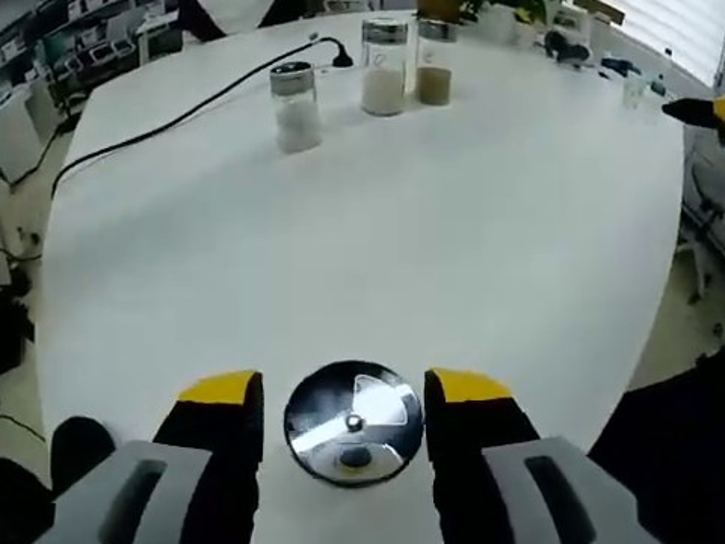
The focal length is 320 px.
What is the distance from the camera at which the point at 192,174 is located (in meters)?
0.298

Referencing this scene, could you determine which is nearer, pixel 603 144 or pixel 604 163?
pixel 604 163

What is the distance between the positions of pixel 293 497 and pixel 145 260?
0.719ft

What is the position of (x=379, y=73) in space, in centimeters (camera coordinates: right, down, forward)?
(2.3, -23.5, 32.6)

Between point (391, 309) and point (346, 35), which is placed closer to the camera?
point (391, 309)

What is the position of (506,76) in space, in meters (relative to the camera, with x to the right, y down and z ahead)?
(0.304, -0.388, 0.511)

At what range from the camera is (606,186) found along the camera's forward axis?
305 mm

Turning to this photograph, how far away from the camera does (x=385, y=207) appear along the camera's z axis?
27.0 cm

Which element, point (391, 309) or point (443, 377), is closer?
point (443, 377)

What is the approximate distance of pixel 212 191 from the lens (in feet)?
0.922

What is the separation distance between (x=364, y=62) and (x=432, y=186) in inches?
7.38

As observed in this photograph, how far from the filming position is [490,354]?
0.634ft

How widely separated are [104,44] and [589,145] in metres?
4.654

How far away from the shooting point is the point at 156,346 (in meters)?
0.186

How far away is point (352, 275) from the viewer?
0.749 ft

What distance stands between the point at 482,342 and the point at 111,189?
1.374 ft

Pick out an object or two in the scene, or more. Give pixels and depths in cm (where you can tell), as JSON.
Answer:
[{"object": "tall white-filled jar", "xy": [384, 67], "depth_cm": 31.9}, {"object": "short white-filled jar", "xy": [295, 106], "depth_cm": 28.0}, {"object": "black cable", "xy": [156, 132]}, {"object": "white table", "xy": [458, 238], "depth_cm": 25.1}, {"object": "brown-filled jar", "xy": [435, 64], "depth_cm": 34.9}]

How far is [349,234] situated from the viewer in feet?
0.825
